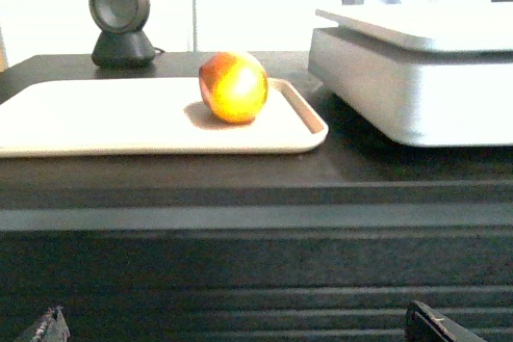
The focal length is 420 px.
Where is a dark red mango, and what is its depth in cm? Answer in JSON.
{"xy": [232, 86], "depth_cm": 36.5}
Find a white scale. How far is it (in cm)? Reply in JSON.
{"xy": [416, 82], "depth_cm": 27.7}
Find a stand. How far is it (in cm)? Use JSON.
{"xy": [123, 15], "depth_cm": 64.0}
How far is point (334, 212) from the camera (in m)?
0.294
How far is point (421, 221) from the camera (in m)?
0.297
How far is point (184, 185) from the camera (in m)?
0.289
